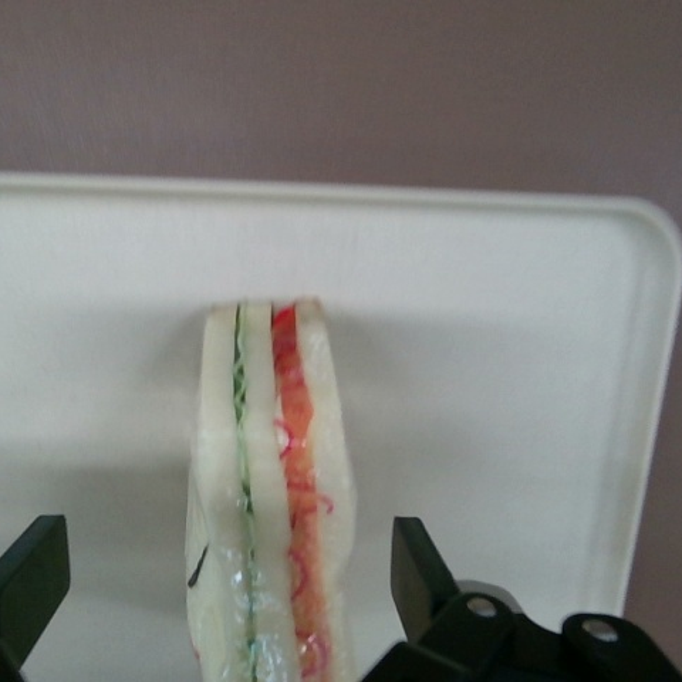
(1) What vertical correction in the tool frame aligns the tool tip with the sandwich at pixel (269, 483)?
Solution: up: 1.1 centimetres
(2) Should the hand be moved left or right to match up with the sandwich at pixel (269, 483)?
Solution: right
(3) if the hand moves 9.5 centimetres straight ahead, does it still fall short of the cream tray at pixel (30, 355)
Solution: nope
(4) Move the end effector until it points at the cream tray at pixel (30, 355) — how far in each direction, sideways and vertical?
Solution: left: 8.8 centimetres, up: 3.9 centimetres
